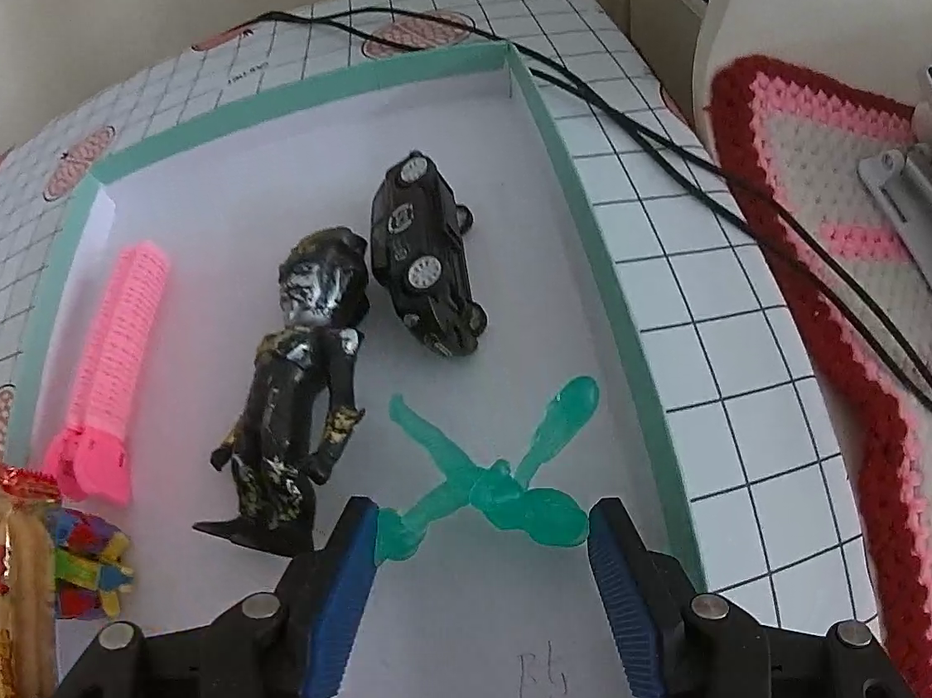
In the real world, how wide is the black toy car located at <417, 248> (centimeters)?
2.8

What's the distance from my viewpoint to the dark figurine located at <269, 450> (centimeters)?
12.5

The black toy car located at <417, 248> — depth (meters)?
0.145

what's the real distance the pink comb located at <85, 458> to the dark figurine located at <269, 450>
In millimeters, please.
78

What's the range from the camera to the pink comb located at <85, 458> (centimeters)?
13.2

